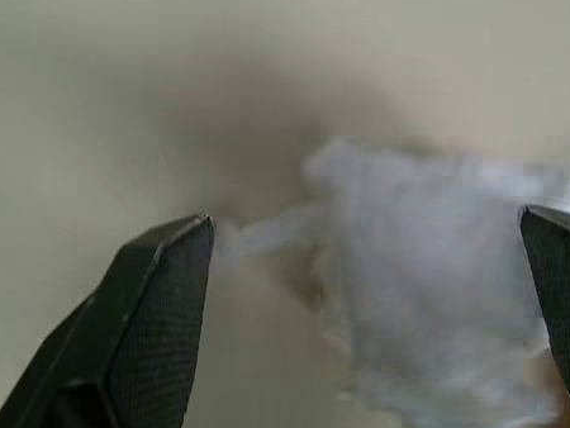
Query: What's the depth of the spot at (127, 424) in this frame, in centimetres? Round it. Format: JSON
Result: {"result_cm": 6}
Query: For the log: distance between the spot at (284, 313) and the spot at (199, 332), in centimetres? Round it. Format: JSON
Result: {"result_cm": 2}
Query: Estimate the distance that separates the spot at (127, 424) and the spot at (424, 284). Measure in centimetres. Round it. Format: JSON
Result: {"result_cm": 6}
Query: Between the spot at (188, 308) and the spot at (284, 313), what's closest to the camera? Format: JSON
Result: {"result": "spot at (188, 308)"}
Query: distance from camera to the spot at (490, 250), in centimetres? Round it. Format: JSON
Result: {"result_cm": 11}
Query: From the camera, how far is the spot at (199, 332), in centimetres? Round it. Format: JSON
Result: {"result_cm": 9}
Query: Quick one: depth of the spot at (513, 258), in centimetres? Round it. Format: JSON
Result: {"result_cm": 10}
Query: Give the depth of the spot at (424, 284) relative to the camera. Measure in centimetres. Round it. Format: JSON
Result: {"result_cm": 10}
